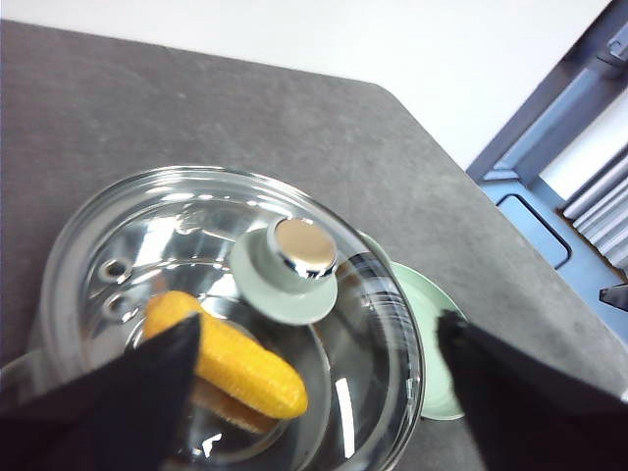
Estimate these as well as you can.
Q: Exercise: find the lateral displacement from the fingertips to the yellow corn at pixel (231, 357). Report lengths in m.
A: 0.060 metres left
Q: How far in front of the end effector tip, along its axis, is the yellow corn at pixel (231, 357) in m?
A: about 0.136 metres
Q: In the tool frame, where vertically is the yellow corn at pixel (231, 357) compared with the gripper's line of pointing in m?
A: 0.109 metres down
